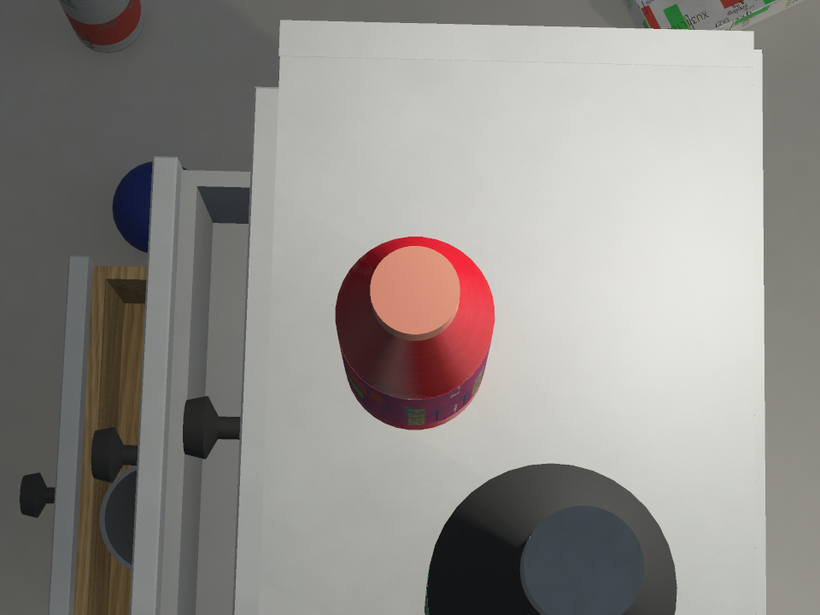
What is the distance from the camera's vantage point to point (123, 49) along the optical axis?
1471 mm

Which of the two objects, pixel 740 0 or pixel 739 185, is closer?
pixel 739 185

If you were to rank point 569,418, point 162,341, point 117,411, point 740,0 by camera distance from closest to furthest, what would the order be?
1. point 569,418
2. point 162,341
3. point 117,411
4. point 740,0

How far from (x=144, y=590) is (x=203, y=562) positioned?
102 mm

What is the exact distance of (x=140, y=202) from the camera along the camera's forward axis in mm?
1386

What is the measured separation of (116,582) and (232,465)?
0.262m

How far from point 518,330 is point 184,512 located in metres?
0.234

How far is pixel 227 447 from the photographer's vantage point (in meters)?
1.041

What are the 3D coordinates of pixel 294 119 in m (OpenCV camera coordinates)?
(-0.048, -0.078, 0.829)

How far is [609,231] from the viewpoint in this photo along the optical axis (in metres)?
0.820

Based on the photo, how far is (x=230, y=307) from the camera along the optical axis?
1.055 metres

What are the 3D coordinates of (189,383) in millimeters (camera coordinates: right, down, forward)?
(-107, 37, 972)

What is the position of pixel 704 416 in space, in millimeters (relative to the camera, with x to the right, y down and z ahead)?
(119, 44, 806)

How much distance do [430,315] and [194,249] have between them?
0.338 metres

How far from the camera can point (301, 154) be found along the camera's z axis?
2.710 feet

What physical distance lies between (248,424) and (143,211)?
0.587 meters

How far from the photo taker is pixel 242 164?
57.43 inches

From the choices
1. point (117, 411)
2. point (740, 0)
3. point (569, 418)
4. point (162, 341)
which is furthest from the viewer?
point (740, 0)

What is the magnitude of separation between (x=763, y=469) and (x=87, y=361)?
531 mm

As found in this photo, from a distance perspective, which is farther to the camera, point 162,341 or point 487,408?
point 162,341

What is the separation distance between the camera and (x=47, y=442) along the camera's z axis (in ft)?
4.663

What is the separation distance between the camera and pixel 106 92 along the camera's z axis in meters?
1.469

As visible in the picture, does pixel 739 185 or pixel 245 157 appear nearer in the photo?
pixel 739 185
